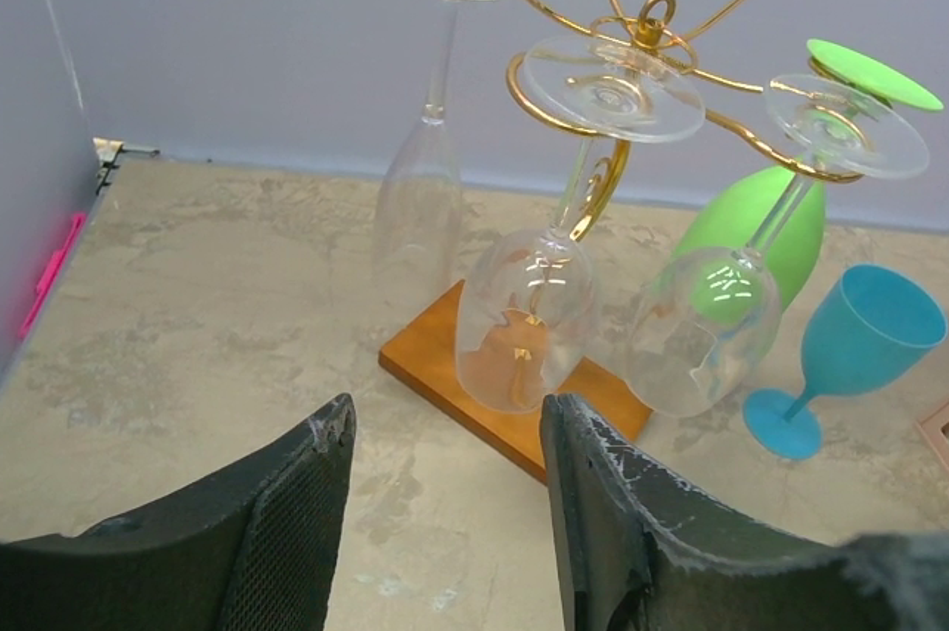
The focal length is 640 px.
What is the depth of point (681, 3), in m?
0.638
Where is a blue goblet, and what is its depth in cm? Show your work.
Location: (880, 301)
Endpoints: (751, 431), (917, 285)
Span in the image = √((917 − 751)² + (431 − 285)²) = 221 px
Real span ≈ 18.4 cm
Depth = focal length × real span ÷ span in the image = 640 × 18.4 ÷ 221 = 53.3 cm
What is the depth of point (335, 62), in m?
0.646
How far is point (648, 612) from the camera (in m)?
0.063
